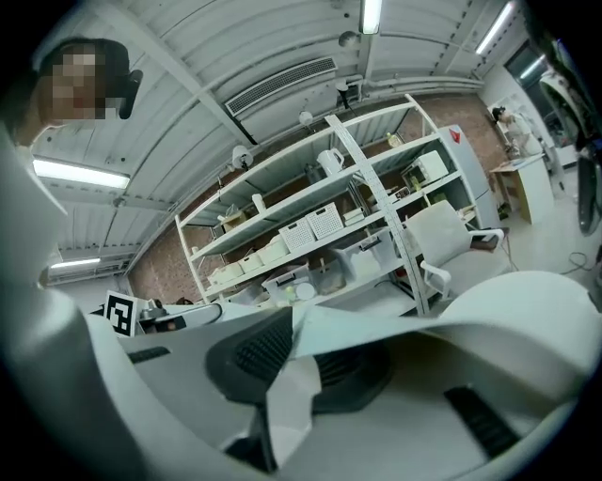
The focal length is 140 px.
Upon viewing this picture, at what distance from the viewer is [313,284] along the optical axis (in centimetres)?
111.9

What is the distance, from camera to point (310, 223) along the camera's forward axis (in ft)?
3.531

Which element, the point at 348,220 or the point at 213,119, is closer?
the point at 348,220

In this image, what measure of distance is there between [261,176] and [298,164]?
0.424 m

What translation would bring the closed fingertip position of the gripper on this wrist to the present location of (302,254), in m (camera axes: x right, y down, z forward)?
(0.038, 0.068, 0.999)

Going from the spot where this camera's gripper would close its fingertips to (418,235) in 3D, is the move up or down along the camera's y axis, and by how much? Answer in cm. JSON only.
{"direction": "up", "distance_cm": 7.7}

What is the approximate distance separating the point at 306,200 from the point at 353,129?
86.8 centimetres

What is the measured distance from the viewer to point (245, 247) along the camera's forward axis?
189.6 centimetres

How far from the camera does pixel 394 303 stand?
43.34 inches

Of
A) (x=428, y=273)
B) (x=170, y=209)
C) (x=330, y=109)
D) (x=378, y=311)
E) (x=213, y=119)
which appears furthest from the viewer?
(x=170, y=209)

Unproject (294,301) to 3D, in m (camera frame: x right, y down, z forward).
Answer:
(-0.030, 0.529, 1.140)

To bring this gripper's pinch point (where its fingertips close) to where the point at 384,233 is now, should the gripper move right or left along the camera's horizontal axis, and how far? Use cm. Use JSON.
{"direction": "right", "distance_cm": 63.7}

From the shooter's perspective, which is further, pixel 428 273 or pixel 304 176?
pixel 304 176

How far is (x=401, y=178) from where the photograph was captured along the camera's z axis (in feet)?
4.834

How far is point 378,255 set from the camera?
0.991m

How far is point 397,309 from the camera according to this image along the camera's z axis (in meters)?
1.013

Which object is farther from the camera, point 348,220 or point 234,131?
point 234,131

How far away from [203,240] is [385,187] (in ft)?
8.969

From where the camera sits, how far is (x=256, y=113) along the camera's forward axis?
4.039 ft

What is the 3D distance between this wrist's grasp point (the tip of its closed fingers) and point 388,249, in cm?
110.5

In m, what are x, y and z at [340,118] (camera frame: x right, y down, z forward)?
(0.592, -1.708, 1.612)

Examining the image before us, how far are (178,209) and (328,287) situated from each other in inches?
105.36

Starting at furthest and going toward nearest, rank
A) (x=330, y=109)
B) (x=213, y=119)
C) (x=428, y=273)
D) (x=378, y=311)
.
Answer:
1. (x=330, y=109)
2. (x=213, y=119)
3. (x=378, y=311)
4. (x=428, y=273)

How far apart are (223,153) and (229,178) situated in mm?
462

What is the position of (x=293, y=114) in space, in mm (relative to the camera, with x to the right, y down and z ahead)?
(-55, -1551, 1422)

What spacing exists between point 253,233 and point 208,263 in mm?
1129

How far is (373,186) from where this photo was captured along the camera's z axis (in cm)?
99.3
